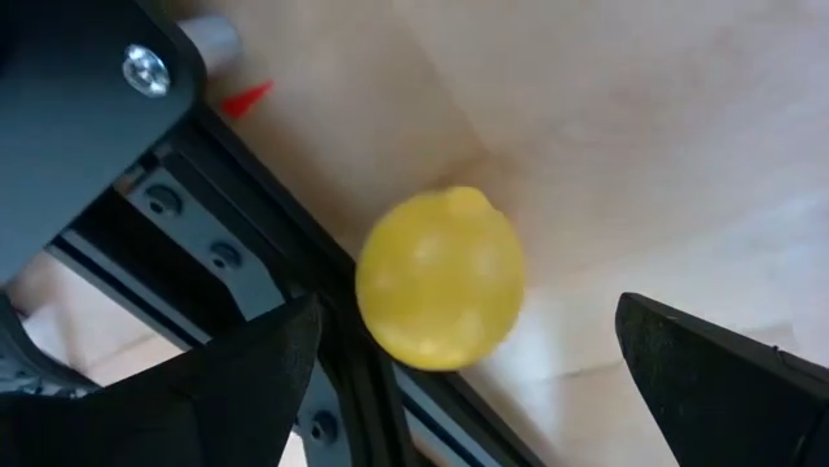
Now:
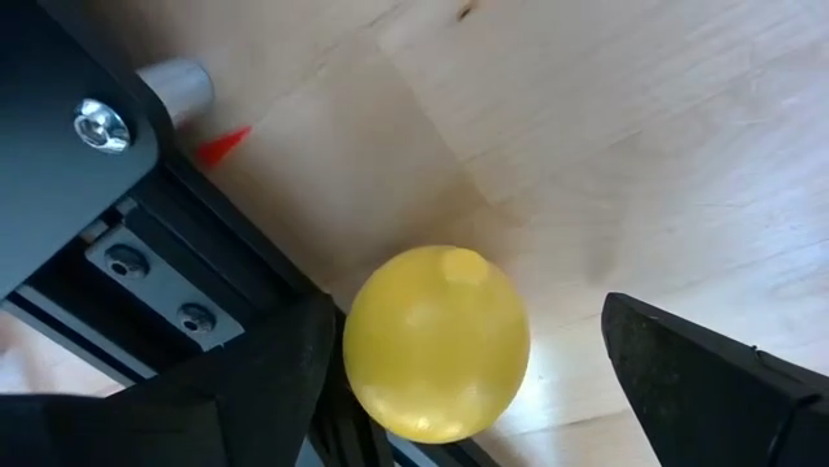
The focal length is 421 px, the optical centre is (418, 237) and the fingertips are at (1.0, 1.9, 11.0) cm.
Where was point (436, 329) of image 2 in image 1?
[441, 262]
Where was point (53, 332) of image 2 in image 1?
[93, 277]
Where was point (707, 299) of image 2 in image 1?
[704, 245]
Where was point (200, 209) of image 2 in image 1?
[226, 157]
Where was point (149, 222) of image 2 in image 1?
[183, 165]
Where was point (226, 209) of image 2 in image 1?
[249, 158]
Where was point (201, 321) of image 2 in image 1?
[228, 259]
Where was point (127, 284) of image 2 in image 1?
[161, 224]
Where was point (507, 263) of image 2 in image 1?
[508, 211]
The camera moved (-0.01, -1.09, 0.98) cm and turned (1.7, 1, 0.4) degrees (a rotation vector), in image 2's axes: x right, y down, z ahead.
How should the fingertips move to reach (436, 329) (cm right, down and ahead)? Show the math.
Match in image 1: (441, 262)
Lens distortion: small
Without the rotation = (441, 262) rotated by (-1.7, -1, -0.4) degrees = (434, 274)
Disparity in y = 274 - 329 = -55 px
Pixels from centre = 274 - 237 = 37 px
Depth = (focal length × move down - pixels from centre × move ahead) / disparity = (421 × (-1.09) - 37 × 0.98) / (-55) = (-458.89 - 36.26) / (-55) = -495.15 / (-55) = 9.0 cm
Right of the camera = (x - centre x) × depth / focal length = (436 - 418) × 9.0 / 421 = 0.4 cm
Down from the camera = (y - centre y) × depth / focal length = (329 - 237) × 9.0 / 421 = 2.0 cm
Offset = (right, down, depth) - fingertips = (0.4, 2.0, 9.0) - (1.0, 1.9, 11.0) = (-0.6, 0.1, -2.0) cm
Between the fingers? yes
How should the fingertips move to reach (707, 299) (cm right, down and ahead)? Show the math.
Match in image 1: (704, 245)
Lens distortion: small
Without the rotation = (704, 245) rotated by (-1.7, -1, -0.4) degrees = (694, 255)
Disparity in y = 255 - 299 = -44 px
Pixels from centre = 255 - 237 = 18 px
Depth = (focal length × move down - pixels from centre × move ahead) / disparity = (421 × (-1.09) - 18 × 0.98) / (-44) = (-458.89 - 17.64) / (-44) = -476.53 / (-44) = 10.8 cm
Right of the camera = (x - centre x) × depth / focal length = (707 - 418) × 10.8 / 421 = 7.4 cm
Down from the camera = (y - centre y) × depth / focal length = (299 - 237) × 10.8 / 421 = 1.6 cm
Offset = (right, down, depth) - fingertips = (7.4, 1.6, 10.8) - (1.0, 1.9, 11.0) = (6.4, -0.3, -0.2) cm
Between the fingers? no
